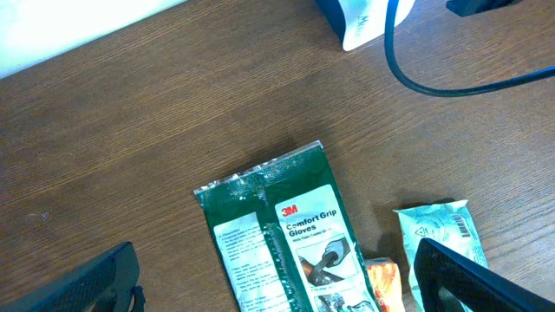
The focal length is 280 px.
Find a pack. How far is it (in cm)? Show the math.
Position in the image: (288, 248)
Edge pixels: (226, 271), (351, 224)
Size in the image = √((351 - 226)² + (271 - 224)²) = 134 px
Physical size ≈ 13.3 cm
Depth = focal length · physical size / size in the image = 280 · 13.3 / 134 = 27.8 cm
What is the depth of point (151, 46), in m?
0.330
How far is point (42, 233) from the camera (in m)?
0.300
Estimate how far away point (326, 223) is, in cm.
26.9
